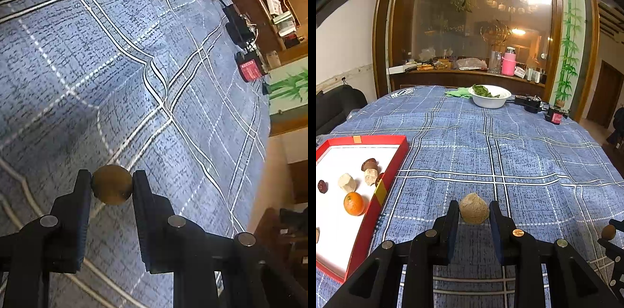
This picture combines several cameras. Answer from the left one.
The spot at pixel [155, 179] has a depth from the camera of 0.204 metres.
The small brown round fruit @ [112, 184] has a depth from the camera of 0.112 metres.
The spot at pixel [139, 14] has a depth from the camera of 0.228 metres.
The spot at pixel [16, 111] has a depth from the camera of 0.120 metres.
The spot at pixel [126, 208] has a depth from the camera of 0.174 metres.
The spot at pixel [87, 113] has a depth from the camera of 0.156 metres.
